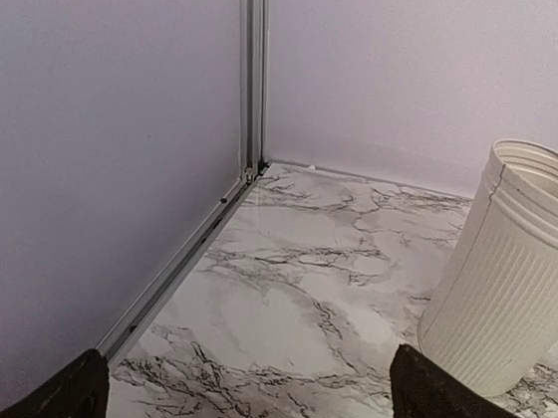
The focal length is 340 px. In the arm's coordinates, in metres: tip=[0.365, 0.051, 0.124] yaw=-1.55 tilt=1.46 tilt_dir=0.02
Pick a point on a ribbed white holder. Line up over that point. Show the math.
Ribbed white holder: pixel (488, 325)
Spot straight below the gripper: below the image
Gap right in the image ≈ 0.145 m
Gap up in the image ≈ 0.040 m
Image right, in the arm's axes = (cos(yaw), sin(yaw)) = (cos(-1.55), sin(-1.55)) = (0.021, -1.000)
Image up, in the arm's axes = (-sin(yaw), cos(yaw)) = (1.000, 0.021)
Move = gap right × image right + gap up × image up = 0.145 × (0.021, -1.000) + 0.040 × (1.000, 0.021) = (0.043, -0.144) m
New position = tip + move = (0.365, 0.051) + (0.043, -0.144) = (0.408, -0.093) m
Distance to move = √(0.043² + (-0.144)²) = 0.150 m
Lined up to begin with (within 0.02 m)? 0.150 ≥ 0.02, so no
